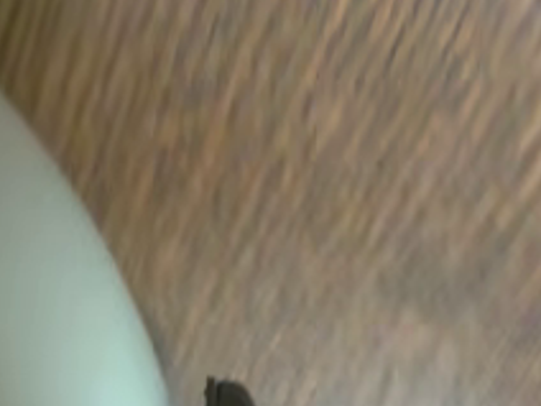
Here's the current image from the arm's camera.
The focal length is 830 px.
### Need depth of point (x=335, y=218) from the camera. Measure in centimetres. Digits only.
10.5

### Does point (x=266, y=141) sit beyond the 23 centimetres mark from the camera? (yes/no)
no

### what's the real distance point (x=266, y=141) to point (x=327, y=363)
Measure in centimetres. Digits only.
3.4

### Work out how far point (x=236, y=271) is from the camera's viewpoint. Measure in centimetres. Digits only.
10.9

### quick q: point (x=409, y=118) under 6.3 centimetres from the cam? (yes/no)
no

